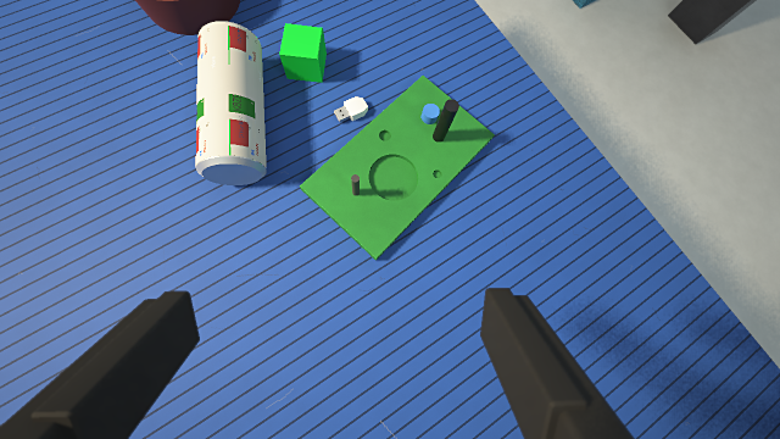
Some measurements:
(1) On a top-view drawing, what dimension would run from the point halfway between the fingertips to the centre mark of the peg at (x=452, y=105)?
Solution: 18 cm
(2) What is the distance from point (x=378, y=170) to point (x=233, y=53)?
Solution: 15 cm
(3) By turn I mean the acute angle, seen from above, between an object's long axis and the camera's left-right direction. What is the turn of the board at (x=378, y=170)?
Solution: 47°
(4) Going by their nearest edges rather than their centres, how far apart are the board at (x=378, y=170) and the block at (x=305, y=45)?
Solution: 7 cm
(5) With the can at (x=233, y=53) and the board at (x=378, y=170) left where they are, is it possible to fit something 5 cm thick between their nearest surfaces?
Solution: no
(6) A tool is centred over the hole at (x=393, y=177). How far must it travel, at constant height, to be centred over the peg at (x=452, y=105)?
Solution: 6 cm
